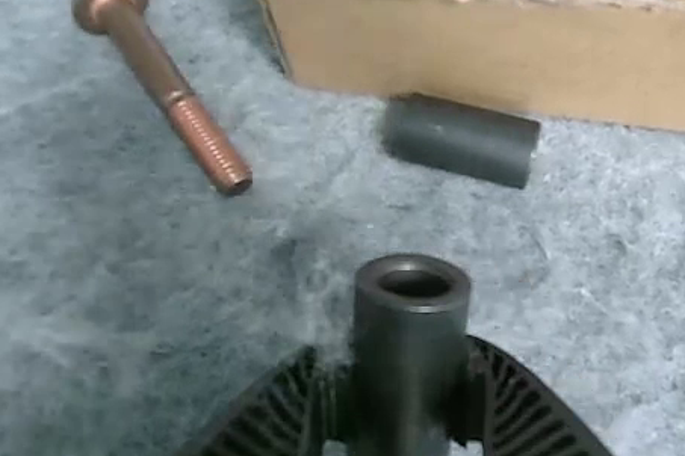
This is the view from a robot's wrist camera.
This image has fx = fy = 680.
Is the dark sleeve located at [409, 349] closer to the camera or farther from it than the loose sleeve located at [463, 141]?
closer
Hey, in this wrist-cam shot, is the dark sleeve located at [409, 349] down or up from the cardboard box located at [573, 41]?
down
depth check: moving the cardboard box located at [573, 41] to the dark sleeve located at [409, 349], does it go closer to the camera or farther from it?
closer
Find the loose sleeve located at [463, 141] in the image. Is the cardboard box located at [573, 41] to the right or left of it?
right
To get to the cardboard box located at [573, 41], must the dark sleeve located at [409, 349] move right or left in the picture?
right
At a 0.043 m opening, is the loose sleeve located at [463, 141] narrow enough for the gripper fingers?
yes
